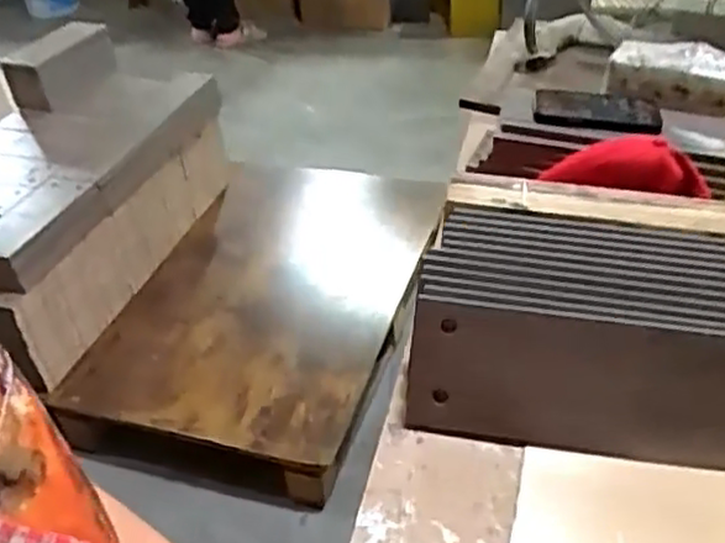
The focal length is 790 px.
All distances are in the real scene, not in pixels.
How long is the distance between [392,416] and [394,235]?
2.13m

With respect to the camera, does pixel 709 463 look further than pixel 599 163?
No

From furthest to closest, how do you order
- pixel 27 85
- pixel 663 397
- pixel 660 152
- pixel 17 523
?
pixel 27 85 > pixel 660 152 > pixel 663 397 > pixel 17 523

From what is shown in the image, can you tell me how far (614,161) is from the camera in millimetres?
861

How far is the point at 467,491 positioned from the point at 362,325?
1353mm

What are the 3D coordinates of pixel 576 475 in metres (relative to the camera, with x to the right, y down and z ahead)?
(0.182, 0.174, 0.666)

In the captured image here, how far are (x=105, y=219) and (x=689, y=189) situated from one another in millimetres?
1693

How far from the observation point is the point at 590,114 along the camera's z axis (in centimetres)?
107.6

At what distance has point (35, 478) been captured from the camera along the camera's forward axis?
217 mm

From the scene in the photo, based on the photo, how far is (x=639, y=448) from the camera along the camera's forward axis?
2.209 ft

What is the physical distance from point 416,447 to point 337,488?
1182 millimetres

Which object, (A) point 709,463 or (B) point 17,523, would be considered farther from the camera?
(A) point 709,463

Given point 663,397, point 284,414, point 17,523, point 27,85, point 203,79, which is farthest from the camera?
point 203,79

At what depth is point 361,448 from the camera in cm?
187.3

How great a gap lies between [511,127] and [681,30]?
0.44 meters

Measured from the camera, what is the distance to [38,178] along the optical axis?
2.16 m

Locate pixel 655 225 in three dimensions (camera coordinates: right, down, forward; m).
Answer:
(0.294, -0.047, 0.783)

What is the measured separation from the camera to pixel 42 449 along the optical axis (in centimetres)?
22.4

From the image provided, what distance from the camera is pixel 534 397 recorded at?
2.241 ft

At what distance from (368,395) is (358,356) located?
0.10 metres

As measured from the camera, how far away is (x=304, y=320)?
2035 mm

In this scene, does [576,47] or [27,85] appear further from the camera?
[27,85]

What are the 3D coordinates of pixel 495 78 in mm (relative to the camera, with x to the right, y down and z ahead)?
(244, -353, 1437)
